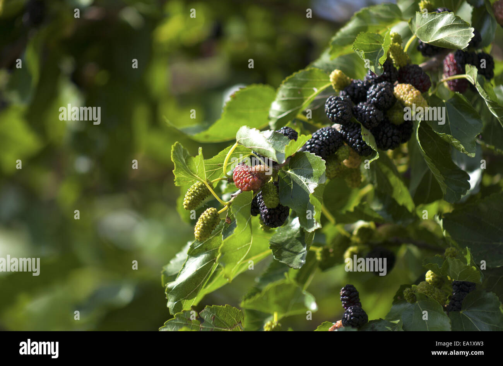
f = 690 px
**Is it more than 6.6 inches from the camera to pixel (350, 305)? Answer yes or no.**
Yes

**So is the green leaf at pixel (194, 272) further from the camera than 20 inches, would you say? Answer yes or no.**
No

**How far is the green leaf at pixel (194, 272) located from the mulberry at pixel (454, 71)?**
About 7.2 inches

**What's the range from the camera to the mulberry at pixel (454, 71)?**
About 15.2 inches

